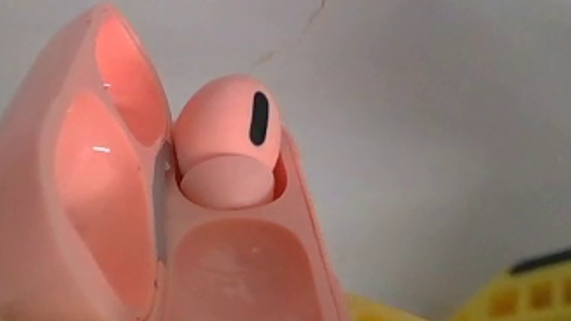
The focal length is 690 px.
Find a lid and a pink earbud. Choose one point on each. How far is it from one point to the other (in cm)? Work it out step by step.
Lid: pixel (53, 223), depth ≈ 5.8 cm
Pink earbud: pixel (228, 127), depth ≈ 9.2 cm
Difference in the image plane ≈ 1.6 cm
Depth difference = 9.2 − 5.8 = 3.4 cm
Distance = √(difference in the image plane² + depth difference²) = √(1.6² + 3.4²) = 3.8 cm
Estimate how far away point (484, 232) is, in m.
0.252
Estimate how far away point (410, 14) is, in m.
0.279
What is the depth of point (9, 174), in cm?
6.1
